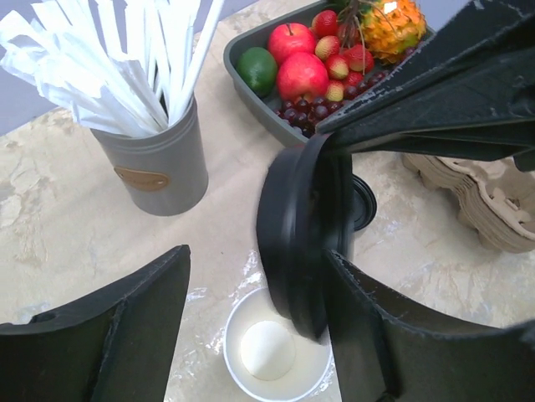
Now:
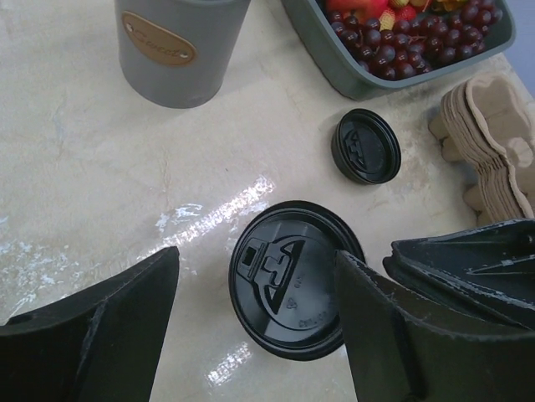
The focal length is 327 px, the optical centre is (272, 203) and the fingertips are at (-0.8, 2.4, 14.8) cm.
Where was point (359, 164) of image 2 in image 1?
[339, 217]
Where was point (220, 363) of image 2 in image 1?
out of view
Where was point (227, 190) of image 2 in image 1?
[225, 270]
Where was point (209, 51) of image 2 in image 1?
[178, 173]
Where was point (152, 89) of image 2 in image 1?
[152, 207]
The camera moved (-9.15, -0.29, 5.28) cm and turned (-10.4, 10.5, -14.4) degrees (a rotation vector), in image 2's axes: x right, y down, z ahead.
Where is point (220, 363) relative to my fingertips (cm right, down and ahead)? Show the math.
In image 1: out of view, so can't triangulate
Depth ~ 28.6 cm
Right of the camera = (x - centre x) * depth / focal length = (220 - 272) * 28.6 / 327 = -4.5 cm
Down from the camera = (y - centre y) * depth / focal length = (363 - 203) * 28.6 / 327 = 14.0 cm
From the fingertips = (right, down, depth) - fingertips = (-4.5, 14.0, 28.6) - (-0.8, 2.4, 14.8) = (-3.7, 11.6, 13.8) cm
Would closing now pinch that exact spot? no
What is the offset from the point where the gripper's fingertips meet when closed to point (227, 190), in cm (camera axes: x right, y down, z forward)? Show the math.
In image 1: (225, 270)
Lens distortion: small
Corrected for the turn = (225, 270) rotated by (10.4, -10.5, 14.4) degrees = (155, 190)
Shift in x = 155 - 227 = -72 px
Pixels from centre = 155 - 272 = -117 px
Depth = (focal length * move right - pixels from centre * move ahead) / shift = (327 * (-9.15) - (-117) * 5.28) / (-72) = (-2992.05 - (-617.76)) / (-72) = -2374.29 / (-72) = 33.0 cm
Right of the camera = (x - centre x) * depth / focal length = (227 - 272) * 33.0 / 327 = -4.5 cm
Down from the camera = (y - centre y) * depth / focal length = (190 - 203) * 33.0 / 327 = -1.3 cm
From the fingertips = (right, down, depth) - fingertips = (-4.5, -1.3, 33.0) - (-0.8, 2.4, 14.8) = (-3.7, -3.7, 18.2) cm
Would closing now pinch that exact spot? no
